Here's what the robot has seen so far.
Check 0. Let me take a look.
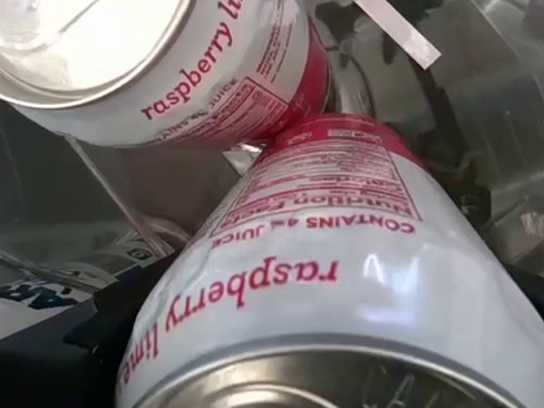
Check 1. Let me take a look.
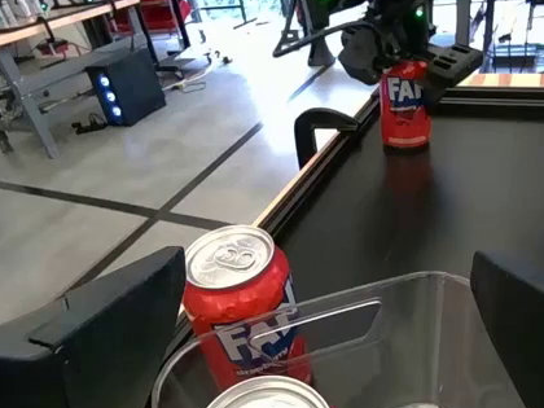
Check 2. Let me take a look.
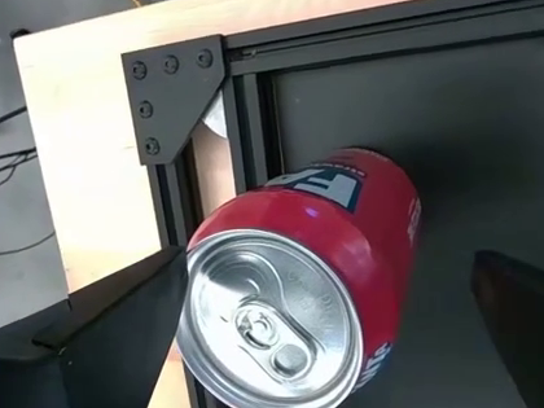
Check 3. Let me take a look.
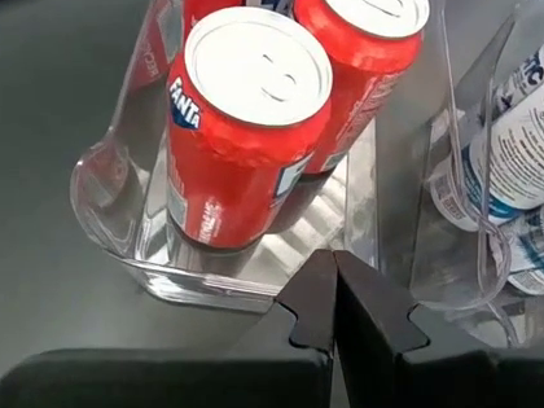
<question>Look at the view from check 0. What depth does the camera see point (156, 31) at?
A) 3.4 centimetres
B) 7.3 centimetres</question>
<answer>B</answer>
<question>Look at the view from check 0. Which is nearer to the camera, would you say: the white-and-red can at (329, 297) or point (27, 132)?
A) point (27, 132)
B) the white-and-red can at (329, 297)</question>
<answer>B</answer>
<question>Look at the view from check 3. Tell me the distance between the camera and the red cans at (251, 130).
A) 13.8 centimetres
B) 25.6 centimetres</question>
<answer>A</answer>
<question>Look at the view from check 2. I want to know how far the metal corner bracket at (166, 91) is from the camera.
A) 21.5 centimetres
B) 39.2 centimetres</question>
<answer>A</answer>
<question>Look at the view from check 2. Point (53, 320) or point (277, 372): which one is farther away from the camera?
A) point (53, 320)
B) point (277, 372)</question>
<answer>B</answer>
